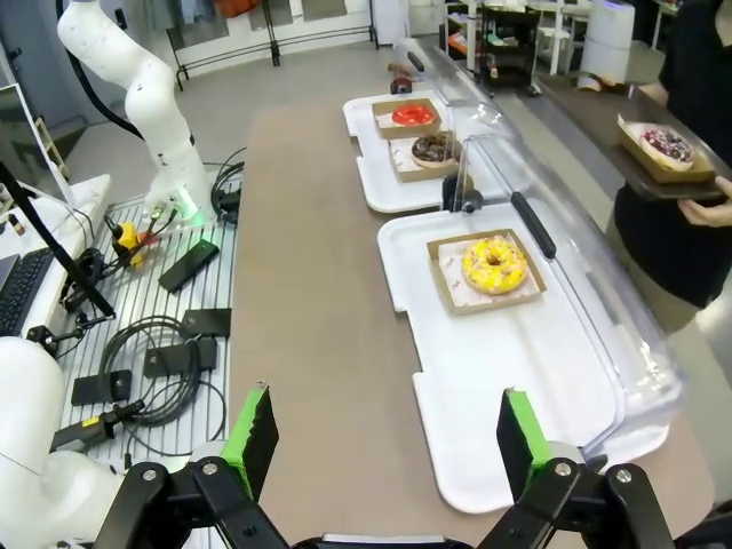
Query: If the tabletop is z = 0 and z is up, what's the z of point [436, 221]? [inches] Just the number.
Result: 1
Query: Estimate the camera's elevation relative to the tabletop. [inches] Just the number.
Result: 19
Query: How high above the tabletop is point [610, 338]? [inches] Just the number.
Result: 7
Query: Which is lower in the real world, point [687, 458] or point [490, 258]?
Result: point [687, 458]
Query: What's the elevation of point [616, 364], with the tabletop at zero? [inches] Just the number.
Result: 7
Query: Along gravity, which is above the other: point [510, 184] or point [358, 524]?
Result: point [510, 184]
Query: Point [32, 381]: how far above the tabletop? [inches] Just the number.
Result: 9
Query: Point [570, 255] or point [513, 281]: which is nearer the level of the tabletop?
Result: point [513, 281]
